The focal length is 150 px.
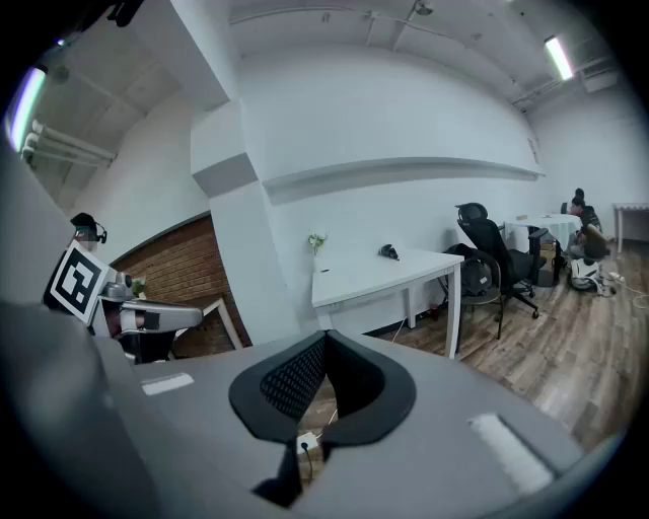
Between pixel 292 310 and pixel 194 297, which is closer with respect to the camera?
pixel 292 310

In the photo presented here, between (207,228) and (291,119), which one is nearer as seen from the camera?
(291,119)

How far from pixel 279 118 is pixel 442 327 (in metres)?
2.209

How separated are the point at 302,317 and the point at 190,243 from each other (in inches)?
48.19

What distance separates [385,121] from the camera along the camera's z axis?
0.937m

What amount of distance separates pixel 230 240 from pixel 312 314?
2.796 feet

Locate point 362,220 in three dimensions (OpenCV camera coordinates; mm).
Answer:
(287, -289, 1169)

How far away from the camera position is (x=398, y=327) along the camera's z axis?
1304 mm

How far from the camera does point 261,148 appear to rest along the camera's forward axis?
0.906m

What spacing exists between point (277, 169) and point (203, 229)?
0.843 meters

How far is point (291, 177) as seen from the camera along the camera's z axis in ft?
3.372

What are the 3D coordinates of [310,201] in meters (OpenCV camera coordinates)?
(-0.117, -0.431, 1.135)

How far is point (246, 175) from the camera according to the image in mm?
874

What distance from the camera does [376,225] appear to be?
1.178 m

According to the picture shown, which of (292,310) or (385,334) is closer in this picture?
(292,310)

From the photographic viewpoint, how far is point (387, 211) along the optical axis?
1.170 meters

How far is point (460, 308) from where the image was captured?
2.789 feet
